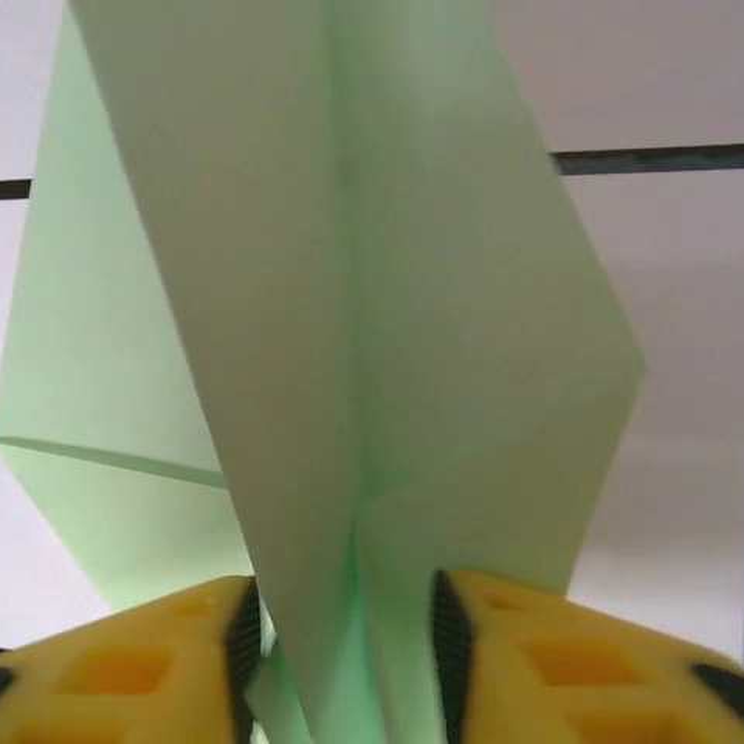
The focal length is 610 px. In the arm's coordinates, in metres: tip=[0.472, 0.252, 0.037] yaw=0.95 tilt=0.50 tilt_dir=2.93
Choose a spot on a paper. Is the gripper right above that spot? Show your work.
Paper: pixel (399, 337)
Spot straight below the gripper: (357, 586)
Error right in the image ≈ 0.008 m
Error up in the image ≈ 0.041 m
Image right, in the arm's axes = (cos(yaw), sin(yaw)) = (cos(0.95), sin(0.95)) = (0.582, 0.813)
Image up, in the arm's axes = (-sin(yaw), cos(yaw)) = (-0.813, 0.582)
Move = error right × image right + error up × image up = 0.008 × (0.582, 0.813) + 0.041 × (-0.813, 0.582) = (-0.029, 0.030) m
Target = tip + move = (0.472, 0.252) + (-0.029, 0.030) = (0.443, 0.282) m
Length of the move = √((-0.029)² + 0.030²) = 0.042 m
Lined up (within 0.02 m)? 0.042 ≥ 0.02, so no
